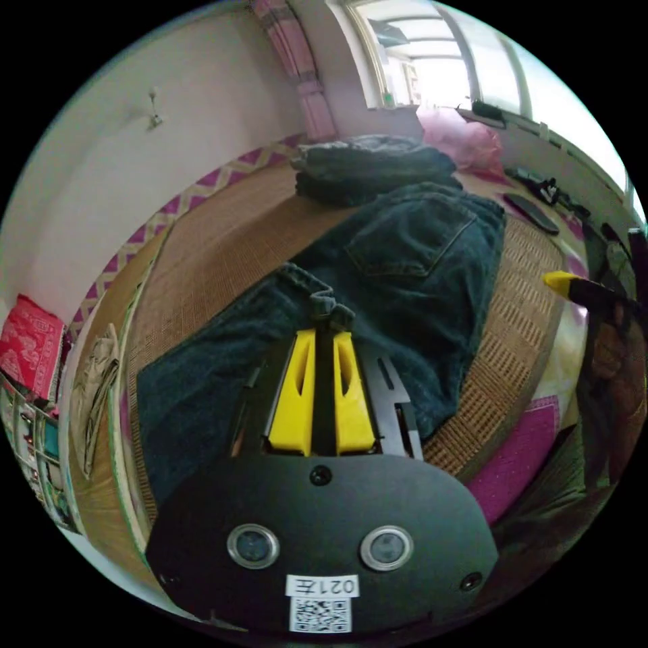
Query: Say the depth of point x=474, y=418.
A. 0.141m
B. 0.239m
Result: A.
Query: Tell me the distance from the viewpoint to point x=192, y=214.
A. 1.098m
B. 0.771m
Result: A.
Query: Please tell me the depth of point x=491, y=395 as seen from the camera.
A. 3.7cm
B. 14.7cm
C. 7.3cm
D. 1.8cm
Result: B.
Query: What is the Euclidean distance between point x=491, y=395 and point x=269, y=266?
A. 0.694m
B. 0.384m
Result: B.
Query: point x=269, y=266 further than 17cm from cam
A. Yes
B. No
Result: A.
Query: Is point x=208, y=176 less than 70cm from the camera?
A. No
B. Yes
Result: A.
